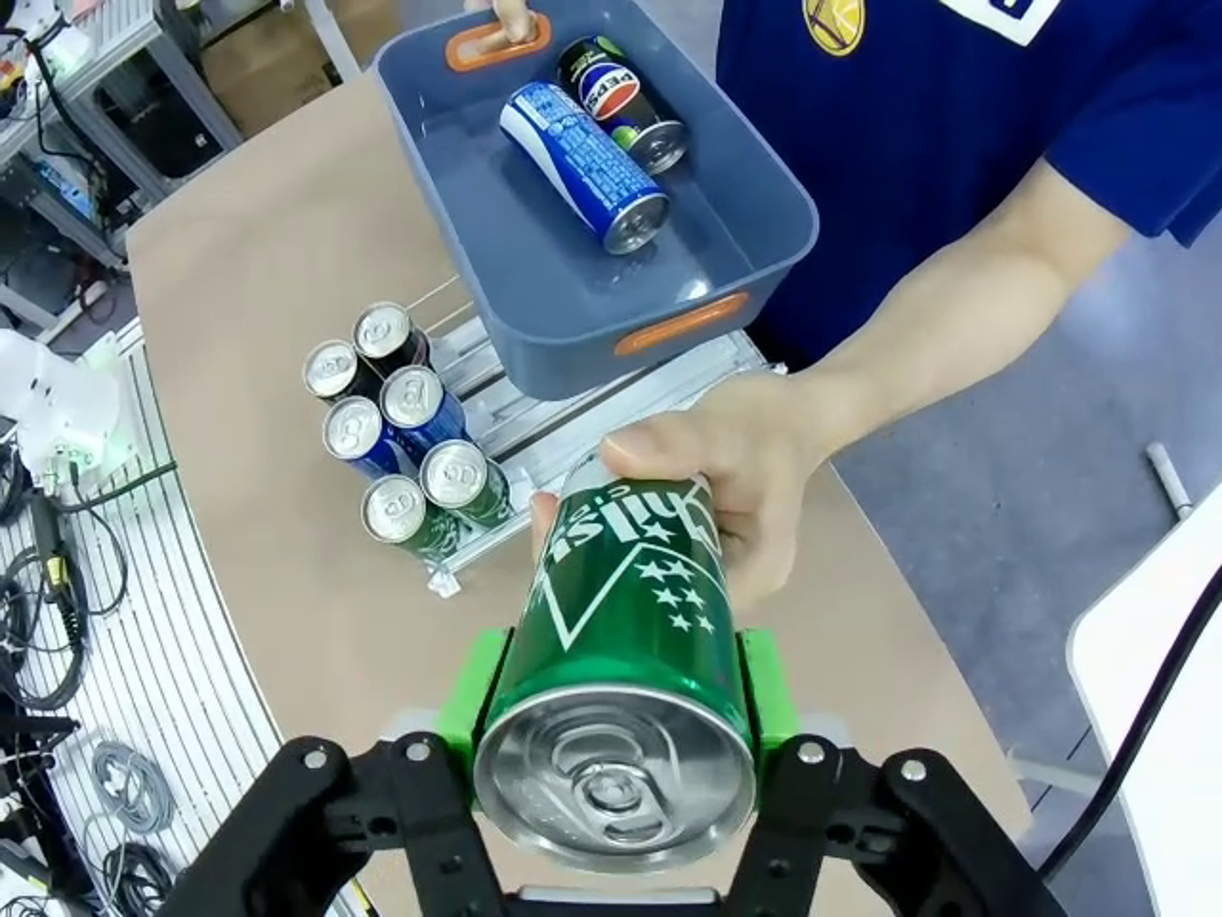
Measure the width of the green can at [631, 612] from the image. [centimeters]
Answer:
4.2 cm
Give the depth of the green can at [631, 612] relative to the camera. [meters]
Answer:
0.117 m
